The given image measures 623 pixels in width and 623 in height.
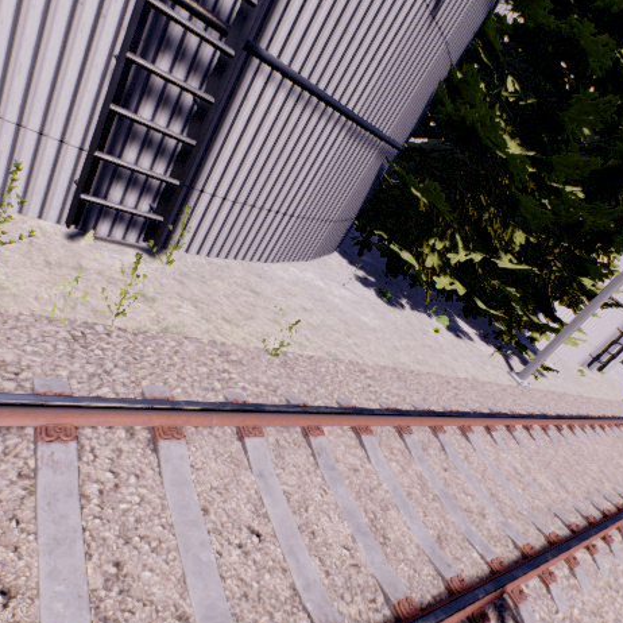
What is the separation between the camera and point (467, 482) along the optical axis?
17.4 ft

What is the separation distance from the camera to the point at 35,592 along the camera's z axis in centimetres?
228

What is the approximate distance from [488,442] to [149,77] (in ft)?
21.7

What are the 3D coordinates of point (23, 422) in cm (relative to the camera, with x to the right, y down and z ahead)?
(-188, 74, 291)

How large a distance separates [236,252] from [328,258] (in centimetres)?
335

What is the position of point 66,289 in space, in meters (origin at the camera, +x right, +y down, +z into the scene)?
(-2.47, -0.21, 4.58)

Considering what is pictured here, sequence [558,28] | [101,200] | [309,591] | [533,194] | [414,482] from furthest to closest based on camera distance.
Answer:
[533,194] → [558,28] → [101,200] → [414,482] → [309,591]

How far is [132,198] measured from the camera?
563 centimetres

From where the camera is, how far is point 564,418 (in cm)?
894

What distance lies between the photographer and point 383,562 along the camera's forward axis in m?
3.56

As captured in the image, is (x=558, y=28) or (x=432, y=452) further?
(x=558, y=28)

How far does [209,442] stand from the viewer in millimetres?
3675

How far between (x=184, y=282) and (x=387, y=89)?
4.46 metres

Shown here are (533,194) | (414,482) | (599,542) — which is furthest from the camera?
(533,194)

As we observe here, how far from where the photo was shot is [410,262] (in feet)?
31.1

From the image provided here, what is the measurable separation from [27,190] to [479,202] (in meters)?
9.31

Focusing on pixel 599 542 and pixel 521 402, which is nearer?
pixel 599 542

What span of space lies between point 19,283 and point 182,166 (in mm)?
2190

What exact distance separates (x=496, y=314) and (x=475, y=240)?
75.3 inches

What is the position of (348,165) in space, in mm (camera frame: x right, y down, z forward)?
(683, -2555, 7783)

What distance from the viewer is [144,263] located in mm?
5752

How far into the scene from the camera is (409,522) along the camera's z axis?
414cm

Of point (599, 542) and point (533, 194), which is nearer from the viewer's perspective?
point (599, 542)
